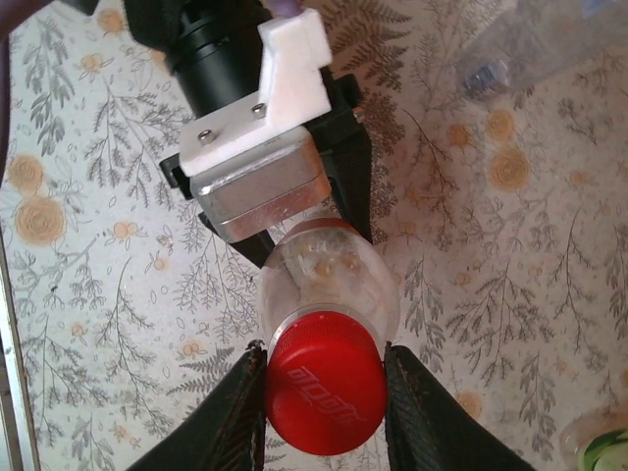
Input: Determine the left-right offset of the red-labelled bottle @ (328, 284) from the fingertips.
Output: Right: 0.2 cm.
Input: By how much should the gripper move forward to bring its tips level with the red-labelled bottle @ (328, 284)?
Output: 2.9 cm.
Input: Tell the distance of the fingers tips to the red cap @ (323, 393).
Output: 1.3 cm.
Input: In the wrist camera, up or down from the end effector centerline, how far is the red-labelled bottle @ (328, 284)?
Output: Up: 0.6 cm.
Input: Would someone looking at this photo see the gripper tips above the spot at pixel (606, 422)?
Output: Yes.
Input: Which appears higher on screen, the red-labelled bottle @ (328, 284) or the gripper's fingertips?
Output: The red-labelled bottle @ (328, 284).
